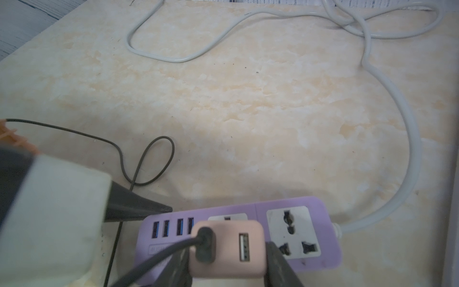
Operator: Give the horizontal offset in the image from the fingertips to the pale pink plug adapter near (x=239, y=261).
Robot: 0.5 centimeters to the right
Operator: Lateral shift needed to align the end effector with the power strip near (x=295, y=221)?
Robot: 4.9 centimeters to the right
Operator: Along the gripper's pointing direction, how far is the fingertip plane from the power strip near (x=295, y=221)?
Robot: 2.2 centimeters
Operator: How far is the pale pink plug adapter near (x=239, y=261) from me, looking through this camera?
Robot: 7.2 centimeters
